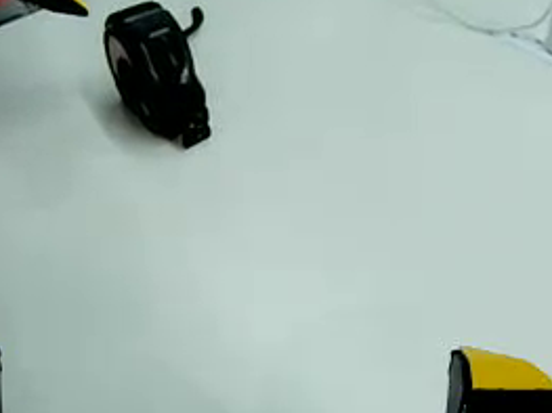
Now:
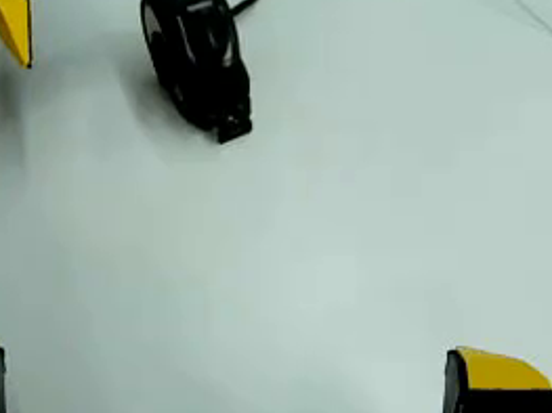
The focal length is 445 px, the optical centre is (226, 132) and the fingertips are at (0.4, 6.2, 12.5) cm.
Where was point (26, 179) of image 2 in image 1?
[11, 198]
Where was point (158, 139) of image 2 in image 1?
[127, 151]
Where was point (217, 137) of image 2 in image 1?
[181, 144]
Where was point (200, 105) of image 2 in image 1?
[164, 118]
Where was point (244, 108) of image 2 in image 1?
[203, 116]
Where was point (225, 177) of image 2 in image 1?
[191, 181]
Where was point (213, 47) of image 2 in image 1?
[174, 66]
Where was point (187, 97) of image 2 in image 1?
[153, 111]
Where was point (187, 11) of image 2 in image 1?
[149, 38]
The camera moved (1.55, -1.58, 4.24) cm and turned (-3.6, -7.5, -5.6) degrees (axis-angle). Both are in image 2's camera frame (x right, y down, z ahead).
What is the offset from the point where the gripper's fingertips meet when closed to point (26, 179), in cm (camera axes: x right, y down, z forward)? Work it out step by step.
Same point in image 1: (11, 198)
Lens distortion: too large to triangulate
Estimated depth ≈ 26.7 cm
Right of the camera ≈ -13.0 cm
Down from the camera ≈ 3.1 cm
From the fingertips = (right, down, depth) - fingertips = (-13.0, 3.1, 26.7) - (0.4, 6.2, 12.5) = (-13.4, -3.1, 14.2) cm
If I closed now, would that point be between the fingertips? no
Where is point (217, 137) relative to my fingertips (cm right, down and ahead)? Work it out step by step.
Same point in image 1: (181, 144)
Lens distortion: small
Corrected for the turn = (181, 144) rotated by (3.6, 7.5, 5.6) degrees = (240, 114)
Shift in x = 240 - 217 = 23 px
Pixels from centre = 240 - 226 = 14 px
Depth = (focal length · move right - pixels from centre · move ahead) / shift = (445 · 1.55 - 14 · 4.24) / 23 = (689.75 - 59.36) / 23 = 630.39 / 23 = 27.4 cm
Right of the camera = (x - centre x) · depth / focal length = (217 - 226) · 27.4 / 445 = -0.6 cm
Down from the camera = (y - centre y) · depth / focal length = (137 - 132) · 27.4 / 445 = 0.3 cm
From the fingertips = (right, down, depth) - fingertips = (-0.6, 0.3, 27.4) - (0.4, 6.2, 12.5) = (-1.0, -5.9, 14.9) cm
If I closed now, would that point be between the fingertips? no
